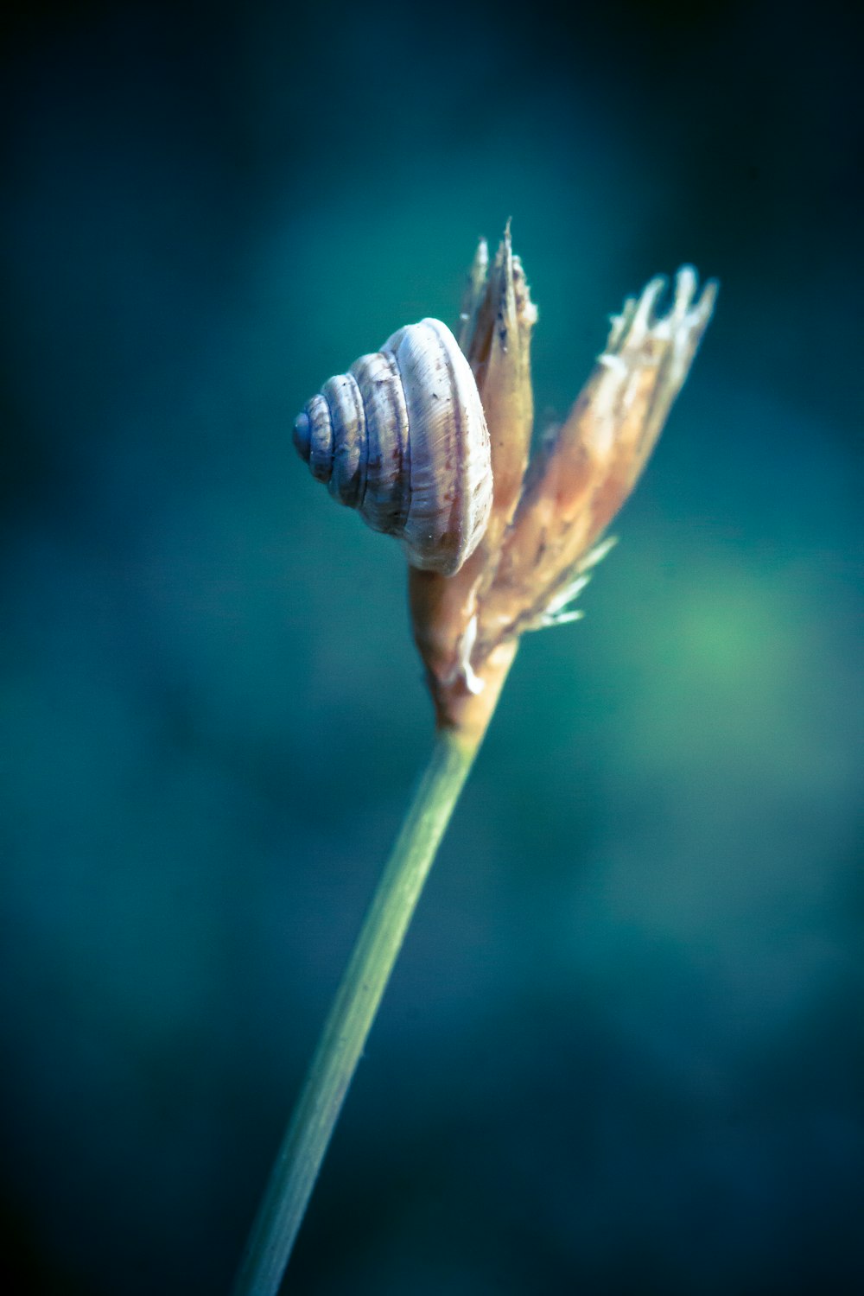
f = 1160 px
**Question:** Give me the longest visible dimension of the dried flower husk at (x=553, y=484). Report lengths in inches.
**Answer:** Estimated 0.9 inches.

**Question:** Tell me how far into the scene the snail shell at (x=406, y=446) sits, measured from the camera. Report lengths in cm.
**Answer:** Maybe 4.5 centimeters.

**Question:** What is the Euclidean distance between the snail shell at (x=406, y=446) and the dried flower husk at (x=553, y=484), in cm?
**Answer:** It comes to 1.3 centimeters.

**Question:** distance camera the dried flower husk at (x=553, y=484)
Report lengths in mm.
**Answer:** 56 millimeters.

